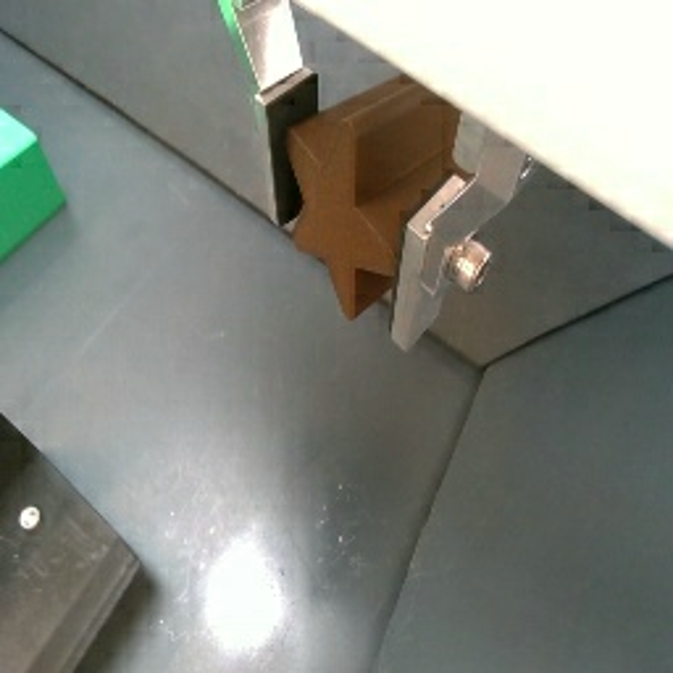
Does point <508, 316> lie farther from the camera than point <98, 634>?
yes
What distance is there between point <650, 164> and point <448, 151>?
Taking depth into account, point <650, 164> and point <448, 151> are 3.2 inches apart.
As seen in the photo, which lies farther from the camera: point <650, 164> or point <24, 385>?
Seen from the camera, of point <650, 164> and point <24, 385> the further one is point <24, 385>.
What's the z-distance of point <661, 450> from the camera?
In this image, the depth of point <661, 450> is roughly 7.6 inches.
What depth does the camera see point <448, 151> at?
From the look of it, point <448, 151> is 5.3 inches from the camera.
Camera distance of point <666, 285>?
Point <666, 285> appears at a camera distance of 9.7 inches.
